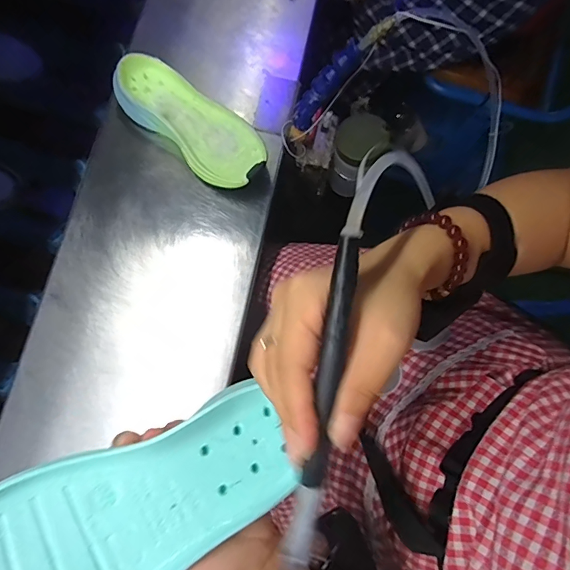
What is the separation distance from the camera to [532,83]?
84.8 centimetres

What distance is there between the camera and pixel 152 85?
55.0 cm

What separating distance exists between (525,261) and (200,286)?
1.132 feet

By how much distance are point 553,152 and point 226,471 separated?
122.9cm

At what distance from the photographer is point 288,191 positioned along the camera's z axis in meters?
0.73

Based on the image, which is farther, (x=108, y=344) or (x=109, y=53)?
(x=109, y=53)

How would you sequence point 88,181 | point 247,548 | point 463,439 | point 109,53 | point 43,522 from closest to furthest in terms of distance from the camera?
point 43,522, point 247,548, point 463,439, point 88,181, point 109,53

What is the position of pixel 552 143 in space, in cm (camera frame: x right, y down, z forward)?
(69.2, -36.6, 110.8)

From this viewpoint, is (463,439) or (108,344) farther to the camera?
(108,344)

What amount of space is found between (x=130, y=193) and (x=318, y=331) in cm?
43.0

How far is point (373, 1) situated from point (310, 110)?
0.47 meters

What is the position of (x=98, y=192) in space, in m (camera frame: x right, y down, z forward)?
(-0.235, -0.117, 0.541)

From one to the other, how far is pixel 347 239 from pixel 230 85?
1.549 ft

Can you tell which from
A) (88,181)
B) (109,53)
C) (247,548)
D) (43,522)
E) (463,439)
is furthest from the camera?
(109,53)

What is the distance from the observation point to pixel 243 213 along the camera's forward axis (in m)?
0.54

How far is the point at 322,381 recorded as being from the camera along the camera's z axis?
19.7 cm

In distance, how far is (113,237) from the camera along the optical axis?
52.4cm

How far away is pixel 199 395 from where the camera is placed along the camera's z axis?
497 mm

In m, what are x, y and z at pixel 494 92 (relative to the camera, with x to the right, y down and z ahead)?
(0.230, -0.211, 0.469)

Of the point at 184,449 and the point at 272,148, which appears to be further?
the point at 272,148

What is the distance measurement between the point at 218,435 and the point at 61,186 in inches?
21.12

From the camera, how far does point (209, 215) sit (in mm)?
537

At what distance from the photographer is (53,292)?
0.50 metres
